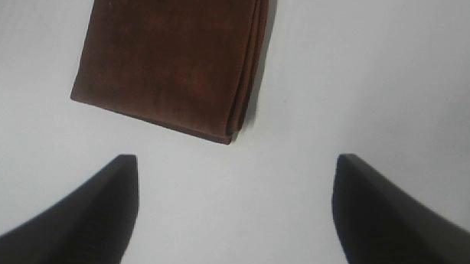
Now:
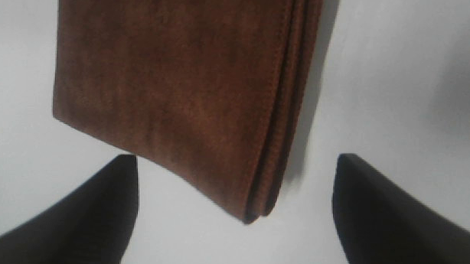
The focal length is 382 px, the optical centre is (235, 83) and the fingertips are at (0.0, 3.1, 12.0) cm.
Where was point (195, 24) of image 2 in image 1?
[195, 28]
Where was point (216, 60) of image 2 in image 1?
[207, 48]
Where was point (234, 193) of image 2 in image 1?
[218, 120]
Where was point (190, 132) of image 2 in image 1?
[187, 92]
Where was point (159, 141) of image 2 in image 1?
[164, 101]
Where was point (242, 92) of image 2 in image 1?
[223, 64]
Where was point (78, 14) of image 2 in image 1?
[109, 24]
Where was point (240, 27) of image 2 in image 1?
[223, 28]
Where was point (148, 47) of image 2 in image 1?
[161, 43]
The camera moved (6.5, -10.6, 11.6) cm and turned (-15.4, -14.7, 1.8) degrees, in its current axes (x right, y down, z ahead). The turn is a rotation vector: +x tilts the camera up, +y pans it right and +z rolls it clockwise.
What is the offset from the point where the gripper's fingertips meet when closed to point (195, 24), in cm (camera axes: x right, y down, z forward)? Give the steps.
Same point in image 1: (195, 28)
Lens distortion: small
Without the rotation = (195, 28) rotated by (15.4, 14.7, -1.8) degrees = (291, -85)
Parallax in y = -85 - 24 = -109 px
Pixels from centre = -85 - 83 = -168 px
Depth = (focal length * move down - pixels from centre * move ahead) / parallax = (382 * (-10.6) - (-168) * 11.6) / (-109) = (-4049.2 - (-1948.8)) / (-109) = -2100.4 / (-109) = 19.3 cm
Right of the camera = (x - centre x) * depth / focal length = (195 - 235) * 19.3 / 382 = -2.0 cm
Down from the camera = (y - centre y) * depth / focal length = (24 - 83) * 19.3 / 382 = -3.0 cm
From the fingertips = (right, down, depth) - fingertips = (-2.0, -3.0, 19.3) - (0.0, 3.1, 12.0) = (-2.0, -6.1, 7.3) cm
Between the fingers? no
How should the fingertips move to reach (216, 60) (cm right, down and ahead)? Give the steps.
Same point in image 1: (207, 48)
Lens distortion: small
Without the rotation = (207, 48) rotated by (15.4, 14.7, -1.8) degrees = (305, -63)
Parallax in y = -63 - 60 = -123 px
Pixels from centre = -63 - 83 = -146 px
Depth = (focal length * move down - pixels from centre * move ahead) / parallax = (382 * (-10.6) - (-146) * 11.6) / (-123) = (-4049.2 - (-1693.6)) / (-123) = -2355.6 / (-123) = 19.2 cm
Right of the camera = (x - centre x) * depth / focal length = (216 - 235) * 19.2 / 382 = -1.0 cm
Down from the camera = (y - centre y) * depth / focal length = (60 - 83) * 19.2 / 382 = -1.2 cm
From the fingertips = (right, down, depth) - fingertips = (-1.0, -1.2, 19.2) - (0.0, 3.1, 12.0) = (-1.0, -4.3, 7.2) cm
Between the fingers? no
